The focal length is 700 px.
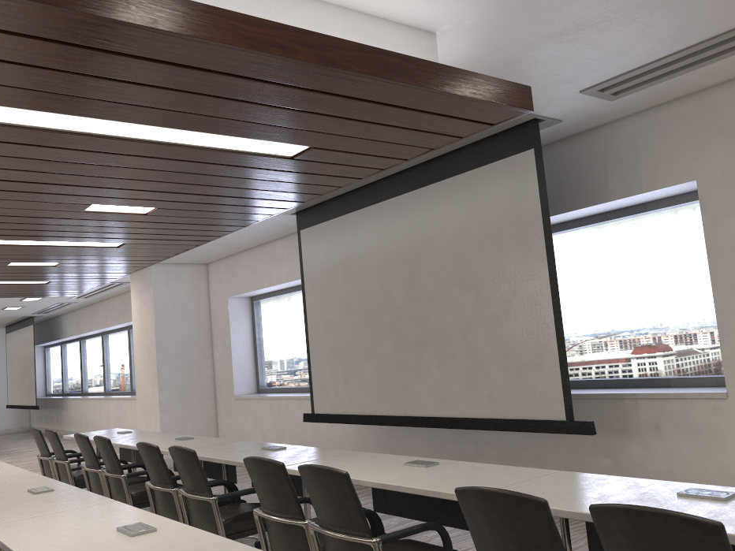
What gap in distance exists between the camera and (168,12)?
224 cm

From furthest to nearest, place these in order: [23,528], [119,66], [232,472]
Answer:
[232,472] → [23,528] → [119,66]

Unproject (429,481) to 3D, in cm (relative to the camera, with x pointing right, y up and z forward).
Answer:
(28, -94, 319)

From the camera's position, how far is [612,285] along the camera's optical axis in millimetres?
5691

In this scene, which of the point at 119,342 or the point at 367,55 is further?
the point at 119,342

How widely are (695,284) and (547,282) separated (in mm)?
1182

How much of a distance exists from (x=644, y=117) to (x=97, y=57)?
12.9 ft

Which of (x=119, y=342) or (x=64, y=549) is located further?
(x=119, y=342)

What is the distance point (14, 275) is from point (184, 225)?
2.83m

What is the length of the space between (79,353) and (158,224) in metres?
13.7

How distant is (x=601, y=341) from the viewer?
5774 mm

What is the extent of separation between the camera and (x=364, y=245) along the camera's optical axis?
258 inches

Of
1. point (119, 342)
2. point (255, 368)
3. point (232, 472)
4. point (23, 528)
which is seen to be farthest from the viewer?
point (119, 342)

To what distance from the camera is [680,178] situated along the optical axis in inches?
189

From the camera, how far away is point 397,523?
18.5ft

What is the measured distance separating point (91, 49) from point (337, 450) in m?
2.95

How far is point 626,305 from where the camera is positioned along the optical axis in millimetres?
5592

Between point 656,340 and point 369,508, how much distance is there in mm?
2864

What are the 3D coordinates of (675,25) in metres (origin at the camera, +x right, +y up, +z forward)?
(1.60, 1.30, 3.62)

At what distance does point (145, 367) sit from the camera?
1035 centimetres

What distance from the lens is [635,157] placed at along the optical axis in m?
5.06

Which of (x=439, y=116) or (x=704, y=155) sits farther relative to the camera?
(x=704, y=155)

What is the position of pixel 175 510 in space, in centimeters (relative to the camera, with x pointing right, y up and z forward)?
(-122, -150, 447)
